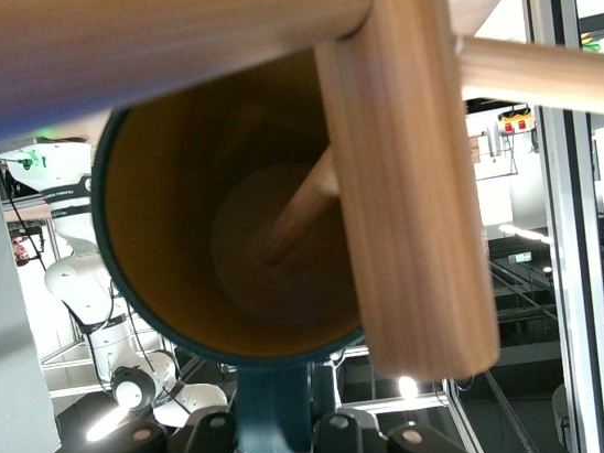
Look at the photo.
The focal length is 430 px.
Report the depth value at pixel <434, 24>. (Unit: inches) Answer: Approximately 2.7in.
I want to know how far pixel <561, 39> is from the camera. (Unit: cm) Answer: Roughly 47.7cm from the viewpoint.
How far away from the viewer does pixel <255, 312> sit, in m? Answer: I'd say 0.164m.
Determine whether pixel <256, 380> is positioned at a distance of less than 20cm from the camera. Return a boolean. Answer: true
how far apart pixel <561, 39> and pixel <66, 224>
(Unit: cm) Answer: Around 110.8cm.
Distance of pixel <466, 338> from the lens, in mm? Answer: Roughly 70mm.
